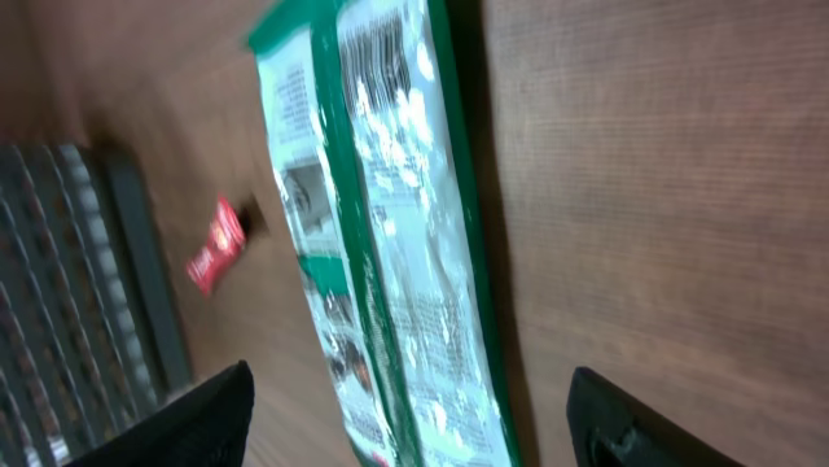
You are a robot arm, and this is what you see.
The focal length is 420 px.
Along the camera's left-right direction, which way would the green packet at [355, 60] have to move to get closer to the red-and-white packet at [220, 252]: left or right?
left
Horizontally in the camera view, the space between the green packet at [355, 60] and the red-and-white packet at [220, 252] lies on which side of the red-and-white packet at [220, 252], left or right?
right
